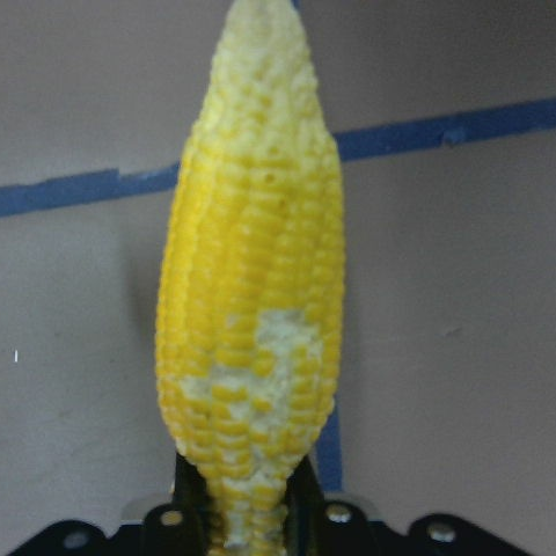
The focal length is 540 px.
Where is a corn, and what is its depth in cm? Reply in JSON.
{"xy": [251, 298], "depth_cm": 12.1}
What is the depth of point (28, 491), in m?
0.237
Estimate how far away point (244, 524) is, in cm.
13.9
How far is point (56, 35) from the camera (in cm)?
19.2
